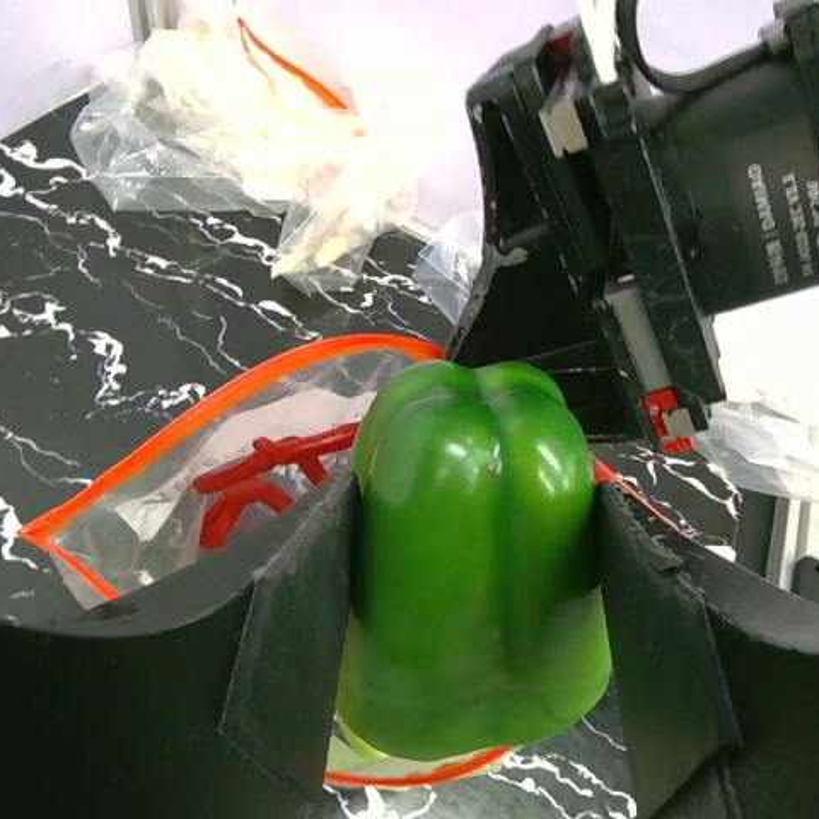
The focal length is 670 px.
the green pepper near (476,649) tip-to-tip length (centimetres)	8.1
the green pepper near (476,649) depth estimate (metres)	0.130
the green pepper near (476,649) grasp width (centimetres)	4.7
